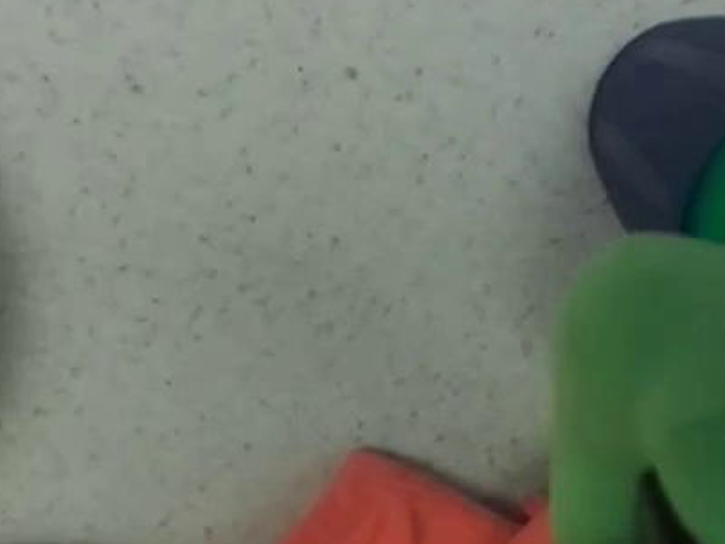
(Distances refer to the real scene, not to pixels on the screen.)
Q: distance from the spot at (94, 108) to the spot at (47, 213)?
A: About 26 millimeters
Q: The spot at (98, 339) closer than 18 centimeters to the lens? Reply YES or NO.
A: NO
